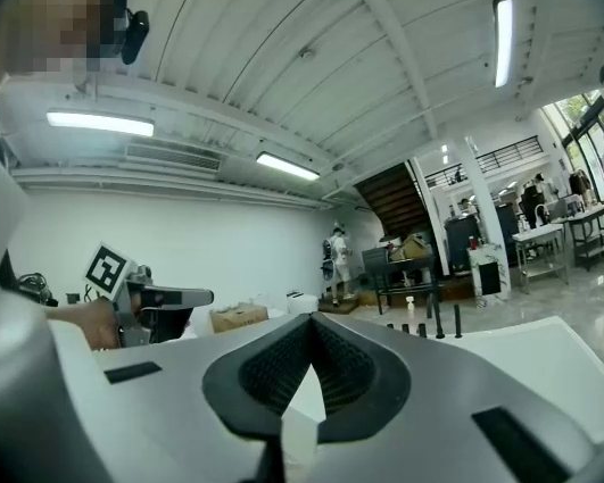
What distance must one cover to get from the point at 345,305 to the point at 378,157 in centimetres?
318.7

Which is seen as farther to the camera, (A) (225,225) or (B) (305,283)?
(B) (305,283)

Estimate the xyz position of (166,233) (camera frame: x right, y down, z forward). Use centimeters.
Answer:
(-210.2, -9.2, 228.7)

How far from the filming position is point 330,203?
15.621 ft

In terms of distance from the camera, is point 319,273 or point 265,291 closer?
point 265,291

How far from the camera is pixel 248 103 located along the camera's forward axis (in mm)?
1551

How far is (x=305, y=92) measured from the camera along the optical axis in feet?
4.996

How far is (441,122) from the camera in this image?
2.064 metres

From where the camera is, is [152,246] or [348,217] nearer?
[152,246]

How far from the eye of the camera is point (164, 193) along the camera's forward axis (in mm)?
2247

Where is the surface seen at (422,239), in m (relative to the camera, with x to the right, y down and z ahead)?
(2.744, -0.015, 3.425)

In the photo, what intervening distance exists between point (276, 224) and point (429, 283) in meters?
3.298

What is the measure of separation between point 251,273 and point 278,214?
151.2 centimetres

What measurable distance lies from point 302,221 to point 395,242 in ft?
7.903

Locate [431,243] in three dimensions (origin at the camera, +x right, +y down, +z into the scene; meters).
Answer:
(2.825, 0.091, 3.210)

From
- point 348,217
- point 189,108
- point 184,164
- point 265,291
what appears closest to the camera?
point 189,108

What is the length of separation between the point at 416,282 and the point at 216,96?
4226 mm

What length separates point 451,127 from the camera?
2.061 m

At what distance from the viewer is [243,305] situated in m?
2.685

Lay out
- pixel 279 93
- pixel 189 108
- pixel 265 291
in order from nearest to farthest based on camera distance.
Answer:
pixel 189 108 → pixel 279 93 → pixel 265 291

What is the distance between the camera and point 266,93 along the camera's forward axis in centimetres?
145.7

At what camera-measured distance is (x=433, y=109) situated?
1.792 metres

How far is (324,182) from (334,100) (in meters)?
2.194
